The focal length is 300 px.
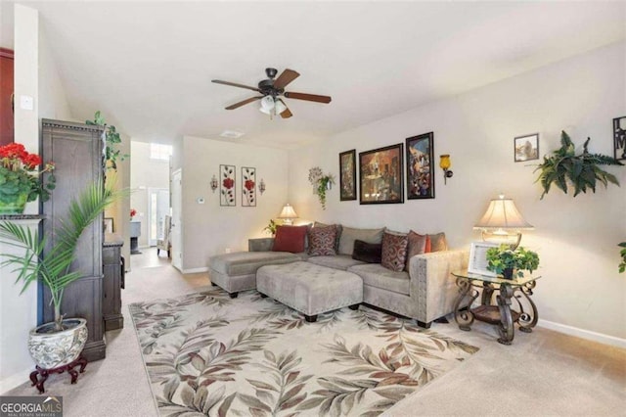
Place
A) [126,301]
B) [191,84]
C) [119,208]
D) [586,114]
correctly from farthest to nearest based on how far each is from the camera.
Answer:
[119,208]
[126,301]
[191,84]
[586,114]

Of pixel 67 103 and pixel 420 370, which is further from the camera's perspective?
pixel 67 103

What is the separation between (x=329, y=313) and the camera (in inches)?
134

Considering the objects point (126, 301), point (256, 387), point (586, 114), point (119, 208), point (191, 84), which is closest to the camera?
point (256, 387)

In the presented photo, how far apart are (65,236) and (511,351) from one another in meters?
3.61

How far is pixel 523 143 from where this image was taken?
10.2ft

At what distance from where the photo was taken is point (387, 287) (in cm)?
329

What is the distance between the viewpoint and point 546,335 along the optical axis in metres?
2.79

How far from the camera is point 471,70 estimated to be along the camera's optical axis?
3035mm

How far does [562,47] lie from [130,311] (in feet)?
16.9

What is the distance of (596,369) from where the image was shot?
2174 mm

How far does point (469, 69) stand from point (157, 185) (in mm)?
10256

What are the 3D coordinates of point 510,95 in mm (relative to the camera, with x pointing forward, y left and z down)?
(3203, -2121, -1216)

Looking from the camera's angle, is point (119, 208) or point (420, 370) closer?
point (420, 370)

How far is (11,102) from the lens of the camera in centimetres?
258

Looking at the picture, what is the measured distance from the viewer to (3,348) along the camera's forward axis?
6.39ft

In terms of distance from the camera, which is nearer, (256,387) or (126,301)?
(256,387)

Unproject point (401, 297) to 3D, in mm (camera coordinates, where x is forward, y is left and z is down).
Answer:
(3152, -938, 938)

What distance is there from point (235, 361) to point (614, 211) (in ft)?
11.3

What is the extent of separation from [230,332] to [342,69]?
2.82 metres

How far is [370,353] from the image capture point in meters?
2.43

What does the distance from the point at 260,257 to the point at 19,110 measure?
119 inches

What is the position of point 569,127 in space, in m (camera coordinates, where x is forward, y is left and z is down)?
(2.81, -2.43, -0.76)
